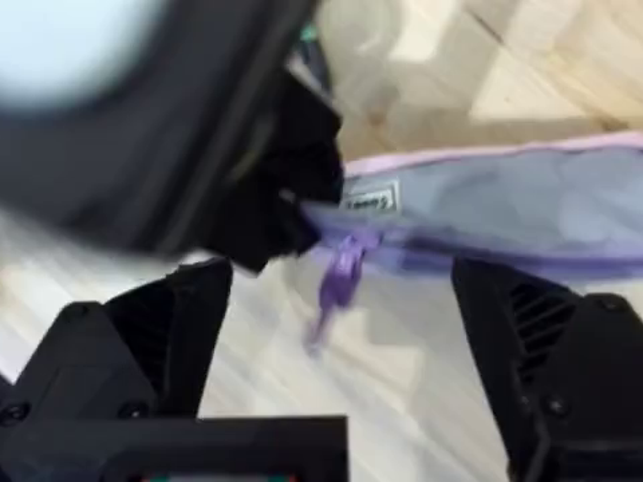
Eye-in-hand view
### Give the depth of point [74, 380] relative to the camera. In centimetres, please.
11.9

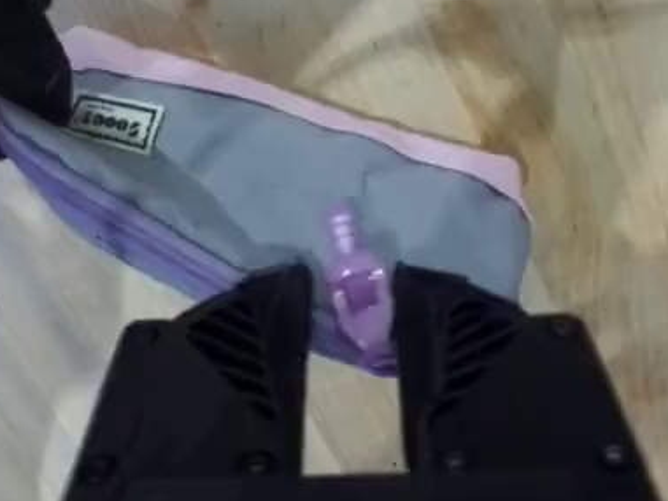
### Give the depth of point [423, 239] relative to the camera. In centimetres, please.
23.1

